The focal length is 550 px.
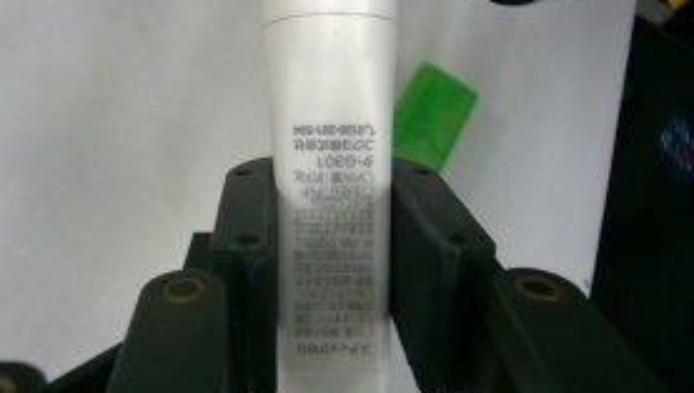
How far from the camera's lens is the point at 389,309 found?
9.1 centimetres

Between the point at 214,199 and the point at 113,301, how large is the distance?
4.5 cm

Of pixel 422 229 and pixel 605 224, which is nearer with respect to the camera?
pixel 422 229

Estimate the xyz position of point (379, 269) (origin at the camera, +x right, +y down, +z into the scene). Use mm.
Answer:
(5, 12, 90)

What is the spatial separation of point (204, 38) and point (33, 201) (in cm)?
7.8

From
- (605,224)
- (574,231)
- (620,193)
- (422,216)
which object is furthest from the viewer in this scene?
(620,193)

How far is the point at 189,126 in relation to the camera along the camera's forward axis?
0.177 m

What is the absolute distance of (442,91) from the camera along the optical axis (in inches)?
7.48

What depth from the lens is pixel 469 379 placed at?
0.082m

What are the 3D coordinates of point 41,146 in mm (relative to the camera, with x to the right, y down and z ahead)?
(-97, -16, 161)

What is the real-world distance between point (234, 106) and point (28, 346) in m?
0.099

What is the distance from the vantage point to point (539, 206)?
0.216m

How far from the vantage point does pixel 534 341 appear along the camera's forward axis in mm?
64

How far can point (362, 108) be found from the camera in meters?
0.088

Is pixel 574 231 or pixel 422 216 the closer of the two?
pixel 422 216

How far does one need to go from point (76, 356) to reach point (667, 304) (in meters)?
0.217

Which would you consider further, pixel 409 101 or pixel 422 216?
pixel 409 101

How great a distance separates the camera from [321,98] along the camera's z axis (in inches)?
3.43

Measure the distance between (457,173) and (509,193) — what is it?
2.2 centimetres

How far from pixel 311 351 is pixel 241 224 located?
25mm

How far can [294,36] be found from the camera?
0.087m

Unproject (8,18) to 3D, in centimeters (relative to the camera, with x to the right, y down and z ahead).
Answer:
(-11.0, -5.8, 16.3)

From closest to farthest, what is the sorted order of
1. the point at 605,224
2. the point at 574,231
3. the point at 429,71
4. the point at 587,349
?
the point at 587,349 < the point at 429,71 < the point at 574,231 < the point at 605,224
